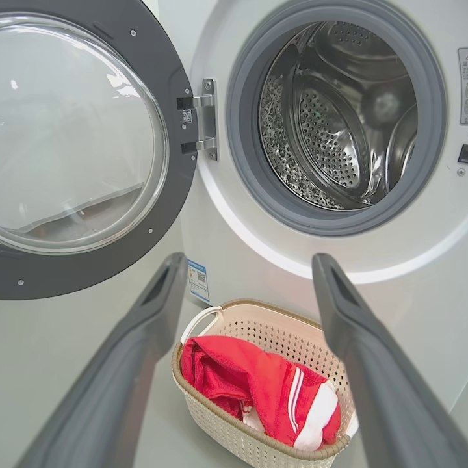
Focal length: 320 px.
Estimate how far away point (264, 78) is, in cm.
51.1
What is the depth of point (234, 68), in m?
0.468
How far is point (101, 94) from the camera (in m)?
0.383
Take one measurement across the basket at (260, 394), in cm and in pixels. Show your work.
Actual size ~ 22.9 cm
Edge pixels: (225, 447), (311, 321)
Size in pixels = sqrt((311 - 225)**2 + (447 - 321)**2) = 153 px
